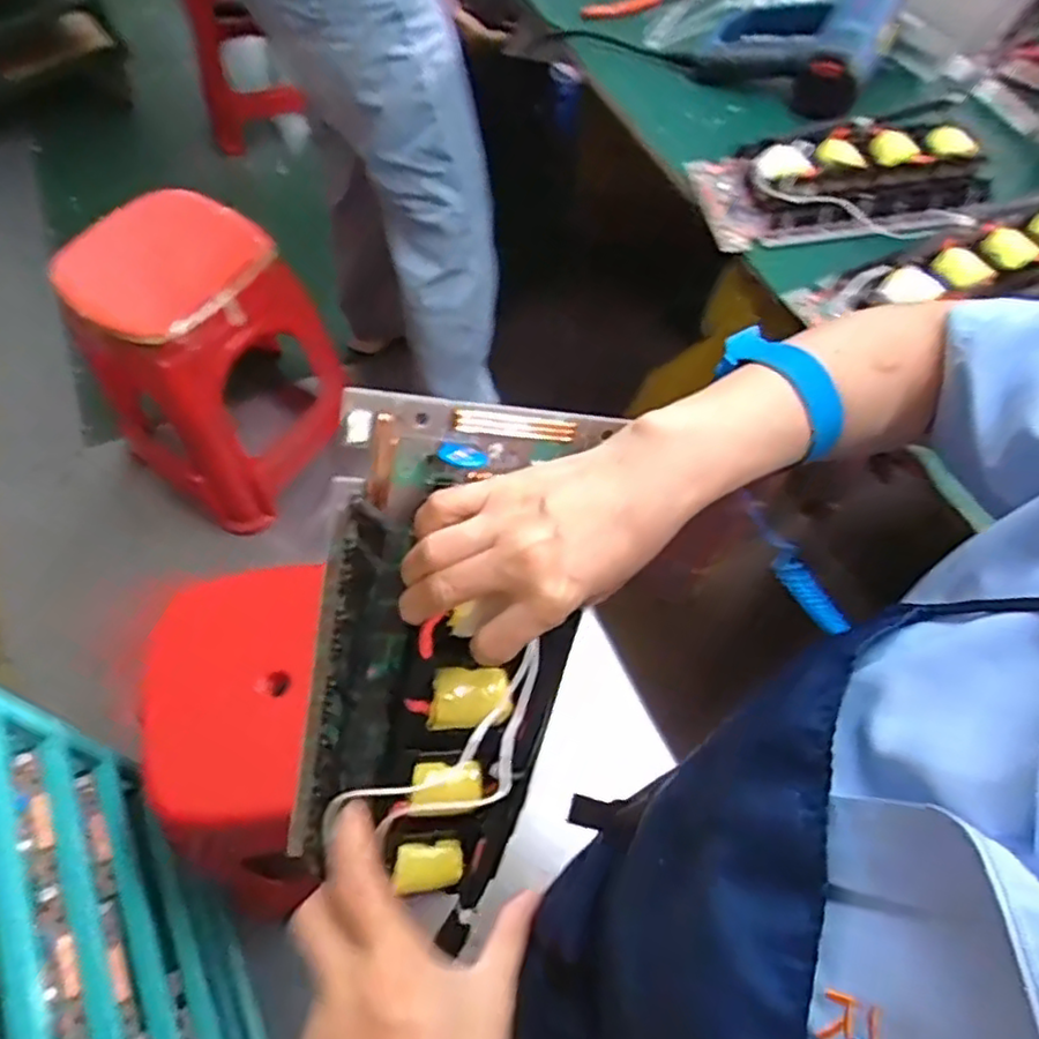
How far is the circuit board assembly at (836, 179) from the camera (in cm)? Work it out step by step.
Edge pixels: (689, 181), (985, 158)
True size ≈ 31.9 cm
Apparent size = √((985 − 689)² + (181 − 158)²) = 297 px
Focal length ≈ 760 px
Distance from the camera = focal length × true size ÷ apparent size = 760 × 31.9 ÷ 297 = 81.6 cm
